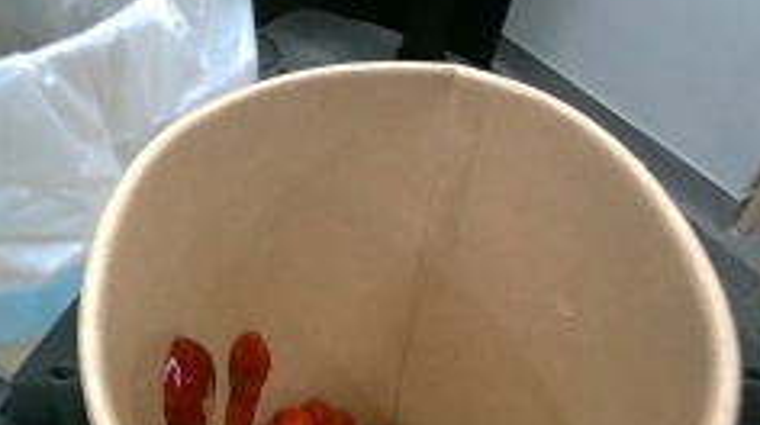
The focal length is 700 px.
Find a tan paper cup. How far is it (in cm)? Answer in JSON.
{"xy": [384, 214], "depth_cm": 12.4}
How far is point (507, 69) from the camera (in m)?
1.909
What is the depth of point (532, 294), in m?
0.109
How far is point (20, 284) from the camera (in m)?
0.276
